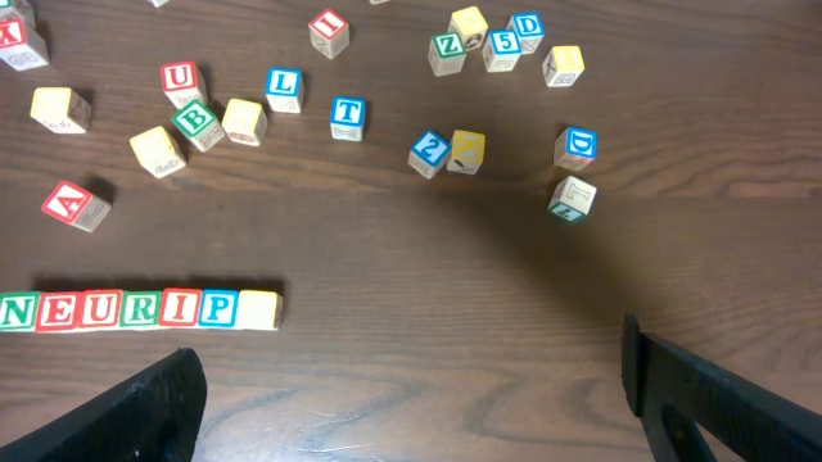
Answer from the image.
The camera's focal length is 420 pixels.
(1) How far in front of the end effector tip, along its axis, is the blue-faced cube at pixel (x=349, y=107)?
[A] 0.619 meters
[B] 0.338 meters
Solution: [B] 0.338 meters
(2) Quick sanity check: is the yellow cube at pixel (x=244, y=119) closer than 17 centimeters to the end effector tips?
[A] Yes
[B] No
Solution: [B] No
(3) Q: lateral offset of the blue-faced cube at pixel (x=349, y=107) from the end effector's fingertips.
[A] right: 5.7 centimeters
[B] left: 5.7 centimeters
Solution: [B] left: 5.7 centimeters
